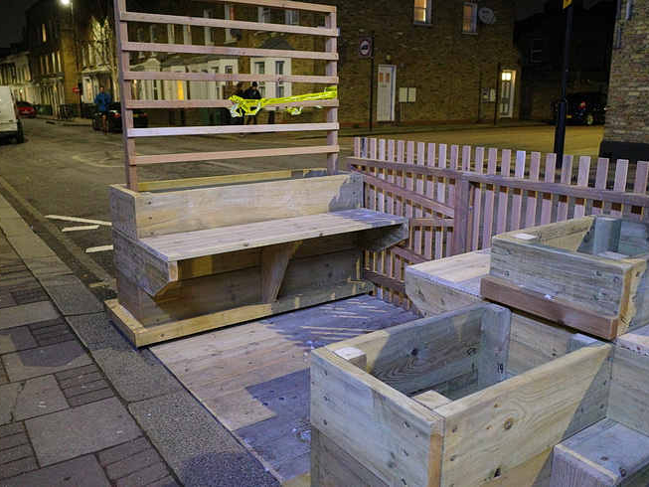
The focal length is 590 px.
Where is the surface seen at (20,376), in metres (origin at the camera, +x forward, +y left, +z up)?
(4.06, 2.09, -0.91)

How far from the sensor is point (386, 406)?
188cm

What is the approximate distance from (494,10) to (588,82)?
942cm

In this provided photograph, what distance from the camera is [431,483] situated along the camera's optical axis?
1.77 metres

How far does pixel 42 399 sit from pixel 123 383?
0.50m

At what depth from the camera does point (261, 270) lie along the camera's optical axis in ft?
17.1

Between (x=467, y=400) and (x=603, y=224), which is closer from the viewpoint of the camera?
(x=467, y=400)

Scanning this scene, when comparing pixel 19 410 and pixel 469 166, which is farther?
pixel 469 166

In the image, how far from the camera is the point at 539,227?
2.96 meters

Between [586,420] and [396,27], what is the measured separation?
2857 cm

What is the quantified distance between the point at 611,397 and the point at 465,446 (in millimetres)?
924

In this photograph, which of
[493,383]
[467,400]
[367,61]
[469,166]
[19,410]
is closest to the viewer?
[467,400]

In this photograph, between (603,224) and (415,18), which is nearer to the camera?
(603,224)

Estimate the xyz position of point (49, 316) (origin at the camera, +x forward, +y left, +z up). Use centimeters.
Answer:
(516, 241, -64)

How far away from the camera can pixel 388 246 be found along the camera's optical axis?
18.1 ft

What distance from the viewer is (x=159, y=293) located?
4429 millimetres

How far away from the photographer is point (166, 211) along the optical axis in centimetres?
458

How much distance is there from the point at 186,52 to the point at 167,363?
7.85ft

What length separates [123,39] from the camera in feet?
14.3

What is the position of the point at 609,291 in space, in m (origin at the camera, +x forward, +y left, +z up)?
(2.31, -1.10, -0.19)

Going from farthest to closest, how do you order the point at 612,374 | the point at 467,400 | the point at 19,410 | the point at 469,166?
the point at 469,166, the point at 19,410, the point at 612,374, the point at 467,400

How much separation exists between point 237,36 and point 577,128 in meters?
16.8

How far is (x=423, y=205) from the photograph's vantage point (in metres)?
5.26
